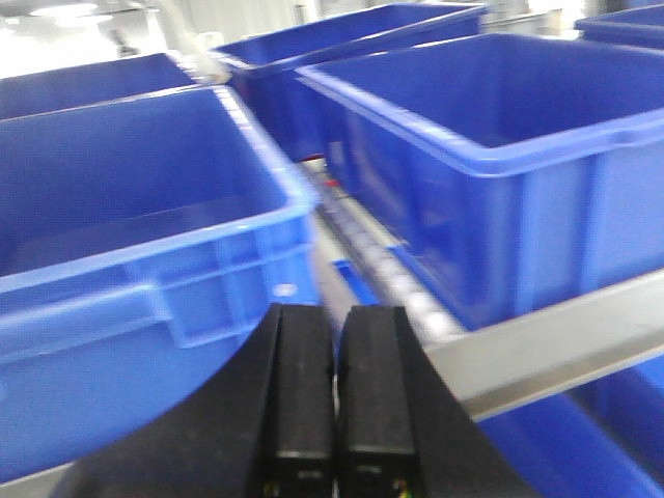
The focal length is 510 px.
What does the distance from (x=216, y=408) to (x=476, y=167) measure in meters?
0.314

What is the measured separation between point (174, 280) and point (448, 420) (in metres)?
0.239

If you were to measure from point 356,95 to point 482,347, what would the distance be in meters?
0.278

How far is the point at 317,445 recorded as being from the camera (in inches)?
3.15

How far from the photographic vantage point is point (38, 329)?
0.910 feet

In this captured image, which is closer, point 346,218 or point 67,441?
point 67,441

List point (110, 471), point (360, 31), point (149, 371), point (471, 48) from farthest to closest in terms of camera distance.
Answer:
1. point (360, 31)
2. point (471, 48)
3. point (149, 371)
4. point (110, 471)

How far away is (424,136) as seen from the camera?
404 millimetres

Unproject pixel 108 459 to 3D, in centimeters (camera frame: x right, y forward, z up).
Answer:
(-2.6, 6.4, -2.9)

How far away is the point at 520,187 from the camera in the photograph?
37.0 cm

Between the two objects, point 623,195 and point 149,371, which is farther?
point 623,195

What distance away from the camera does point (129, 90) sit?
100.1 centimetres

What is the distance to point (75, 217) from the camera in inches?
25.91

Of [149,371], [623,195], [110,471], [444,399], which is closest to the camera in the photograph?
[110,471]

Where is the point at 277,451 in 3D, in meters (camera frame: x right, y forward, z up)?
(-0.007, 0.078, -0.035)

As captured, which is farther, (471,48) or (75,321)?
(471,48)

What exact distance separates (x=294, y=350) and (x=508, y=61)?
2.650ft

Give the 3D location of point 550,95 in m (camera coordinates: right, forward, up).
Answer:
(0.324, 0.734, 0.183)

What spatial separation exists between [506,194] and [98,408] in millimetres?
313

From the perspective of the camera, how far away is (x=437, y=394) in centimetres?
8.7

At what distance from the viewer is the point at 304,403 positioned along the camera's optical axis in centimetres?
8.8

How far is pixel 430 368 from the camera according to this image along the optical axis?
9.5 centimetres

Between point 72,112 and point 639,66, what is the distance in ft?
2.194
